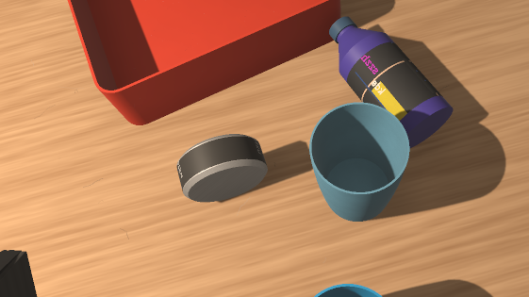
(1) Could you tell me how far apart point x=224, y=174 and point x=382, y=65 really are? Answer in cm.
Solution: 19.0
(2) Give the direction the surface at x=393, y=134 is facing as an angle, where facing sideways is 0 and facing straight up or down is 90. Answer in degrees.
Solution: 2
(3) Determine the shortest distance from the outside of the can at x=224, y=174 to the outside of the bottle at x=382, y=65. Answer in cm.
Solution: 11.7
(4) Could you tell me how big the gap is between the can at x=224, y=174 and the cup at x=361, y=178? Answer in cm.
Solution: 5.1
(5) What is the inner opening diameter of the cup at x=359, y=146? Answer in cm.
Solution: 7.9
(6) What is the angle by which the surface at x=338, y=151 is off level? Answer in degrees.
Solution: 85
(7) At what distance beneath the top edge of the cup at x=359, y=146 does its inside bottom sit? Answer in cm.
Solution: 11.2
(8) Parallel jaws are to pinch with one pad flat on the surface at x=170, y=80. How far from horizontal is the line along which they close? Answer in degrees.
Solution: 0
